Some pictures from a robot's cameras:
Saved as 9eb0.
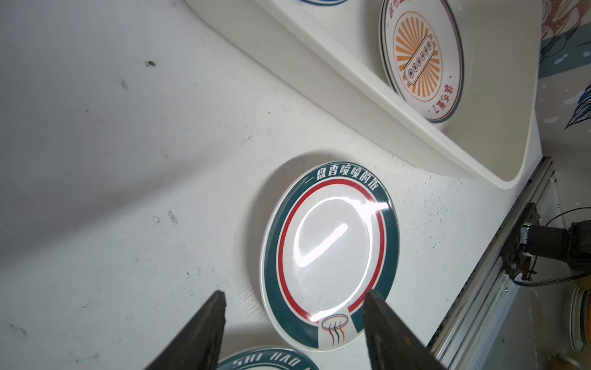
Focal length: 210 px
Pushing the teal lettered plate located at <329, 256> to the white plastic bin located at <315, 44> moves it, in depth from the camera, closer
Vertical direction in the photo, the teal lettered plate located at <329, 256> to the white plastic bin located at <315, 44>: up.
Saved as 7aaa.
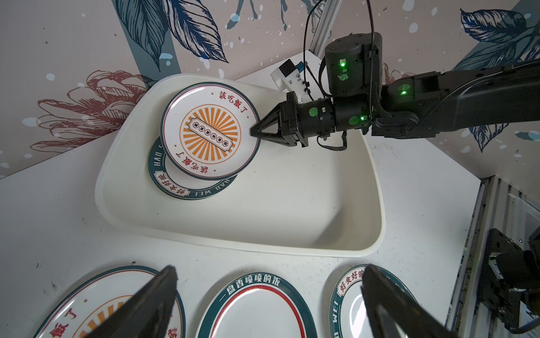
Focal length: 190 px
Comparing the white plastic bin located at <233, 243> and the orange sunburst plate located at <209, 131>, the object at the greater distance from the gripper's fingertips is the orange sunburst plate.
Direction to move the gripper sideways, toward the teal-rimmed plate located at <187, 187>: left.
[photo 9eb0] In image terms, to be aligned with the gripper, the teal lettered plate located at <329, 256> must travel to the left.
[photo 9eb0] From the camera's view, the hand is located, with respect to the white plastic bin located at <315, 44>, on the left.
